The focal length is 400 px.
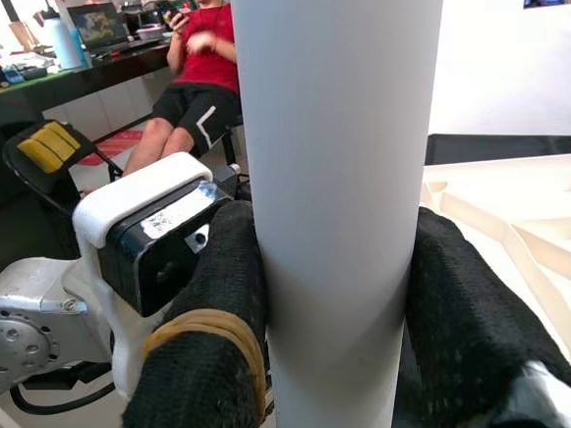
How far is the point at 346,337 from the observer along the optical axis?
79mm

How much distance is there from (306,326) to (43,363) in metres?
0.22

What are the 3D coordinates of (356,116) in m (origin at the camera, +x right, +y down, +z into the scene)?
(0.011, -0.015, 0.060)

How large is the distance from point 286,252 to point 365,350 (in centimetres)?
2.8

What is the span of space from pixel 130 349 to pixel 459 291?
0.14 meters

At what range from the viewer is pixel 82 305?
8.23 inches

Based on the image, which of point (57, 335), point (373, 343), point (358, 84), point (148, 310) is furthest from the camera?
point (57, 335)

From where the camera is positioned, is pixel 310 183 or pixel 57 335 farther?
pixel 57 335

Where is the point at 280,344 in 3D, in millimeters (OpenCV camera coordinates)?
(-1, 29, 88)

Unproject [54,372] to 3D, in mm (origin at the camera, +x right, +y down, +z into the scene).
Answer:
(-145, 100, 251)

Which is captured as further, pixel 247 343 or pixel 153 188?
pixel 153 188

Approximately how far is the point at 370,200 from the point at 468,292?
2.3 cm

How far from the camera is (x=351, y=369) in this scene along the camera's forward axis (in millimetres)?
84

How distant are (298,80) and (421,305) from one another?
0.05 metres

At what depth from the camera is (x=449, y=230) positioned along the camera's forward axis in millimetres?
82

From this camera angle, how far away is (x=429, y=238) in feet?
0.26

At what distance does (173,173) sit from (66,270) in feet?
0.41

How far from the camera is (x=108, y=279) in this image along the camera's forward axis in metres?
0.13

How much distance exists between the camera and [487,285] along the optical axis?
0.217ft

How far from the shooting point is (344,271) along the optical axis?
0.07m

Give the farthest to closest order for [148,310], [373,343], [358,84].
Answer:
[148,310] → [373,343] → [358,84]

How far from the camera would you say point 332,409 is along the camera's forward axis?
0.296ft
